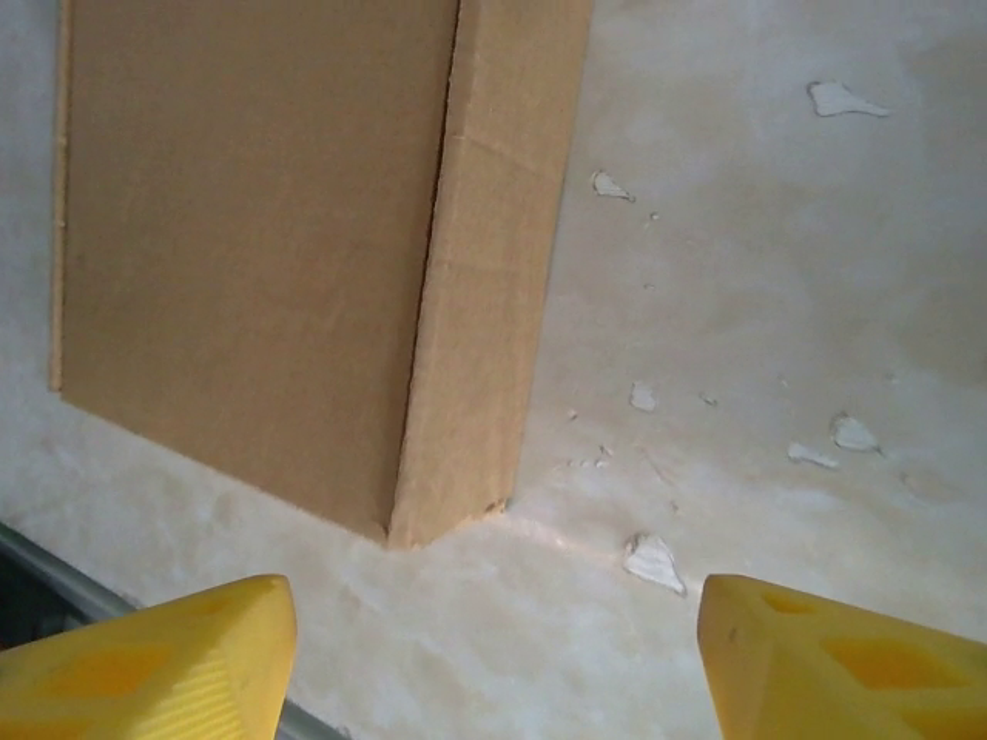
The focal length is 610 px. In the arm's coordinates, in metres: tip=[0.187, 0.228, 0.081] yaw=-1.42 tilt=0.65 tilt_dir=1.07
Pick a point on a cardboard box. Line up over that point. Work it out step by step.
Cardboard box: at (306, 199)
Where the gripper would land: (644, 495)
Gap right in the image: about -0.063 m
Gap up in the image: about 0.072 m
Image right, in the arm's axes = (cos(yaw), sin(yaw)) = (cos(-1.42), sin(-1.42)) = (0.150, -0.989)
Image up, in the arm's axes = (-sin(yaw), cos(yaw)) = (0.989, 0.150)
Move = gap right * image right + gap up * image up = -0.063 * (0.150, -0.989) + 0.072 * (0.989, 0.150) = (0.062, 0.073) m
New position = tip + move = (0.187, 0.228) + (0.062, 0.073) = (0.249, 0.301) m
Length of the move = sqrt(0.062^2 + 0.073^2) = 0.096 m
Already lined up (within 0.02 m)? 0.096 >= 0.02, so no
